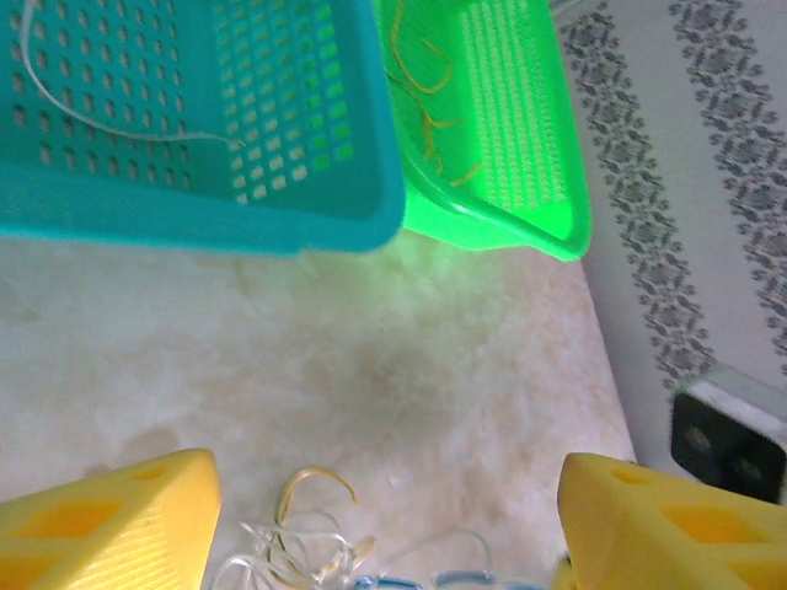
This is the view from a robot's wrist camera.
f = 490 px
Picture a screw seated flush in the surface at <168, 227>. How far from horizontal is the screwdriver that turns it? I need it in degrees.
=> About 87°.
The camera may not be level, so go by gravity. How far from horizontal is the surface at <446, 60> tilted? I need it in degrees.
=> About 6°.
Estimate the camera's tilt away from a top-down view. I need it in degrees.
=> About 50°.
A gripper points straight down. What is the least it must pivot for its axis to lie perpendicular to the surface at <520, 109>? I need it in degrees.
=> About 78°.
